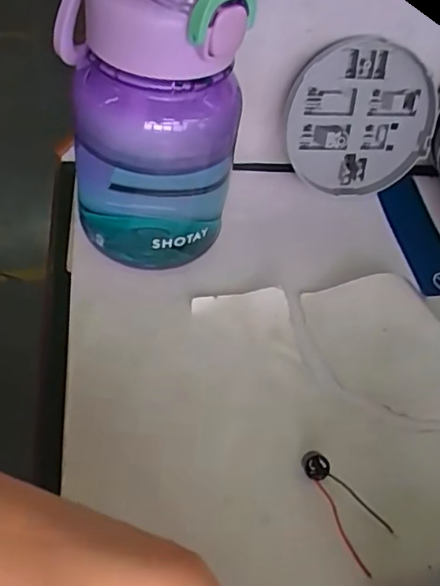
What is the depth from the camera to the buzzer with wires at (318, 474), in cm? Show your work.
Edges: (301, 463), (372, 577)
Real span parallel to the image plane: about 6.1 cm
Apparent span = sqrt((372 - 301)^2 + (577 - 463)^2) = 134 px
Focal length: about 580 px
Distance = focal length * real span / apparent span = 580 * 6.1 / 134 = 26.4 cm
